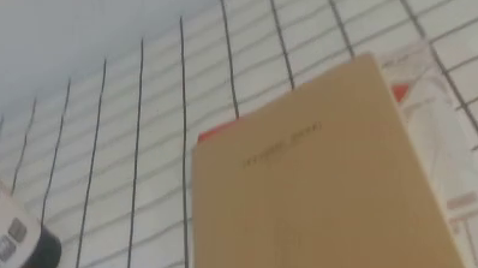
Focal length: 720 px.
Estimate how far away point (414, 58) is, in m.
0.467
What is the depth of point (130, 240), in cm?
53.4
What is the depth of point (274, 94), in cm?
56.2
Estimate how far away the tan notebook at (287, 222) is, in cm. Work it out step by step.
True span ≈ 13.9 cm
Endpoints: (195, 260), (422, 168)
Apparent span = √((422 - 195)² + (260 - 168)²) = 245 px
Distance = focal length · true span / apparent span = 720 · 13.9 / 245 = 40.8 cm
